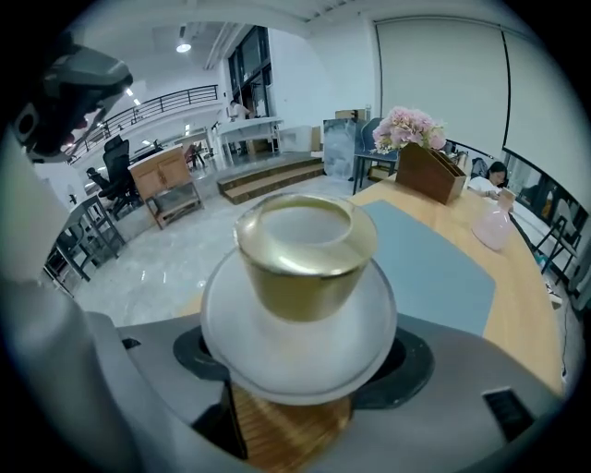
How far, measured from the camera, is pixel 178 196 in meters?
1.396

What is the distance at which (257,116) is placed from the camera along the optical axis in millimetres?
3641

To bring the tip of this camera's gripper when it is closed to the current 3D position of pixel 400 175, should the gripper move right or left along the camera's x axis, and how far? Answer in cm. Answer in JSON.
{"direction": "right", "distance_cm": 29.5}

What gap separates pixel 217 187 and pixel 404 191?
211.0cm

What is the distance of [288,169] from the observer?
1996mm

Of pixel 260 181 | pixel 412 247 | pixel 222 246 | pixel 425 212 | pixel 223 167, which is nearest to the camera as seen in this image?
pixel 412 247

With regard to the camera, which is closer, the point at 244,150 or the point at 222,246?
the point at 222,246

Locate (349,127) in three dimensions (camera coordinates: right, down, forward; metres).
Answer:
(0.608, -1.299, 1.356)

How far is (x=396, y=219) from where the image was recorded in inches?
7.16

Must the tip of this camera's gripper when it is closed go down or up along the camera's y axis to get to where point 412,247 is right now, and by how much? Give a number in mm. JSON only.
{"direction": "up", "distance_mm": 40}

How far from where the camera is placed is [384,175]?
5.126 ft

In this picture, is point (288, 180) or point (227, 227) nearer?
point (227, 227)

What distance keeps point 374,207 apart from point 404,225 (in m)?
0.056

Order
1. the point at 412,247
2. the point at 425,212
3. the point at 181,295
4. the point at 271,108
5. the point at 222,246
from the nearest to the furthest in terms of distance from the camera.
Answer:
the point at 412,247, the point at 425,212, the point at 181,295, the point at 222,246, the point at 271,108

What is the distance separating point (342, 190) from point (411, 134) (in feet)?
4.310

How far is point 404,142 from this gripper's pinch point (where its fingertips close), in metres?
0.392

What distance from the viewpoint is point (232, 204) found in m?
1.450

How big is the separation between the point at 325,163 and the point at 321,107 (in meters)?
1.177

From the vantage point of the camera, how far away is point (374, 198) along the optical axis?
0.868 feet

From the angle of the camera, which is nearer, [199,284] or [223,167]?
[199,284]

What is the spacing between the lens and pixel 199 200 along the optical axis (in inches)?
56.99

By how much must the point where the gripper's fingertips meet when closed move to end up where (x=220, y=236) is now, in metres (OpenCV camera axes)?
(-0.604, -0.049, 0.892)

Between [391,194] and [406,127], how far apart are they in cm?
16.2

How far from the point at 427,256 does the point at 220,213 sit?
5.059 ft

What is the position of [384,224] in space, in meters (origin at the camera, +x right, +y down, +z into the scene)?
(0.120, -0.017, 0.176)

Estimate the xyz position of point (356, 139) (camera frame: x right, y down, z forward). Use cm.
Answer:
(69.9, -115.9, 139.7)

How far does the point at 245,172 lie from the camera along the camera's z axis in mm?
1827
